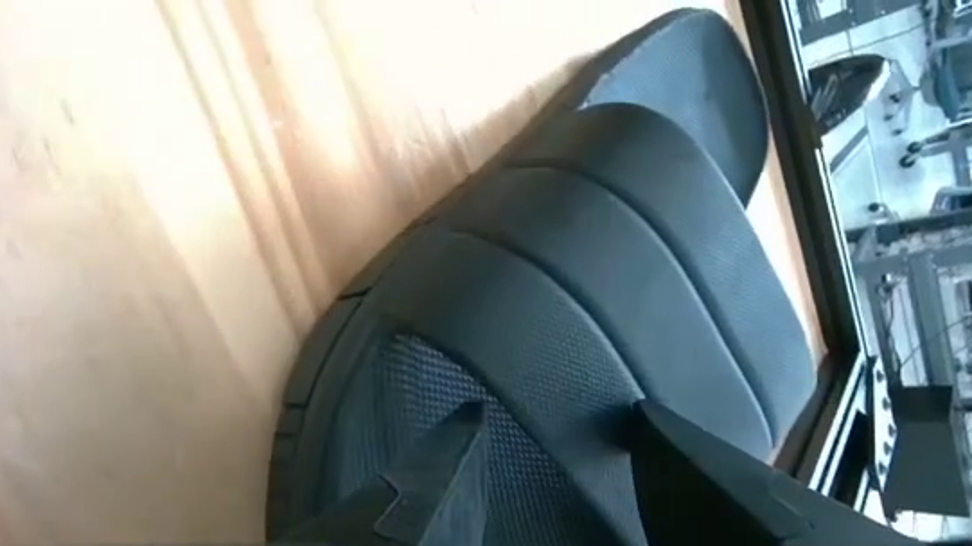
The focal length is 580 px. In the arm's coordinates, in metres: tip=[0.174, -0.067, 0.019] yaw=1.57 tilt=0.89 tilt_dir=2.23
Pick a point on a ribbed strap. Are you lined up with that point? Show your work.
Ribbed strap: pixel (647, 252)
Spot straight below the gripper: (569, 422)
Offset right in the image ~ 0.019 m
Offset up in the image ~ 0.035 m
Image right, in the arm's axes = (cos(yaw), sin(yaw)) = (cos(1.57), sin(1.57)) = (0.001, 1.000)
Image up, in the arm's axes = (-sin(yaw), cos(yaw)) = (-1.000, 0.001)
Move = offset right * image right + offset up * image up = 0.019 * (0.001, 1.000) + 0.035 * (-1.000, 0.001) = (-0.035, 0.019) m
Goal = tip + move = (0.174, -0.067) + (-0.035, 0.019) = (0.139, -0.048) m
Length of the move = sqrt((-0.035)**2 + 0.019**2) = 0.040 m
Lined up (within 0.02 m)? 0.040 >= 0.02, so no
